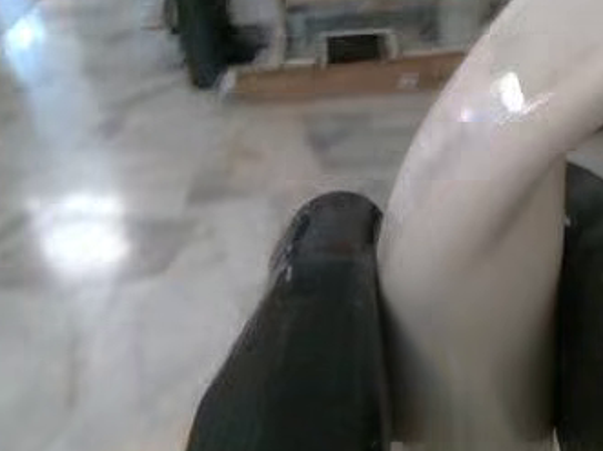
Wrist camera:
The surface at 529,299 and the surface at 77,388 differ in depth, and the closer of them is the surface at 529,299.
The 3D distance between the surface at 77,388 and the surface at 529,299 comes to 1.24m.
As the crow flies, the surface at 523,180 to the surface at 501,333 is 0.02m.
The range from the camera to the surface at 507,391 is 0.08m.
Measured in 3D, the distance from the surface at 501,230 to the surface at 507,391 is 0.02m.
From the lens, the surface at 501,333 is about 0.07m away.
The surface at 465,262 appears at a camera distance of 0.07m.
